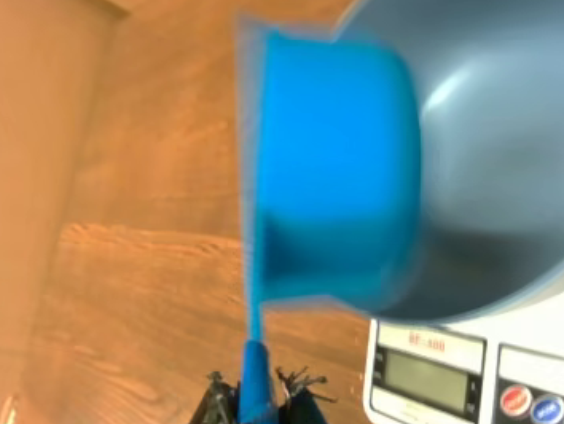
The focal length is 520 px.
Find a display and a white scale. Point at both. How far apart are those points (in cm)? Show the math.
Display: pixel (426, 378), depth ≈ 26.9 cm
White scale: pixel (545, 391), depth ≈ 22.3 cm
Gap in the image plane ≈ 3.9 cm
Depth gap = 26.9 - 22.3 = 4.6 cm
Straight-line distance = sqrt(gap in the image plane^2 + depth gap^2) = sqrt(3.9^2 + 4.6^2) = 6.0 cm
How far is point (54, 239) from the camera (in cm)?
86.5
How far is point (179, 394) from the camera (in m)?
0.476
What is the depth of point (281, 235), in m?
0.127
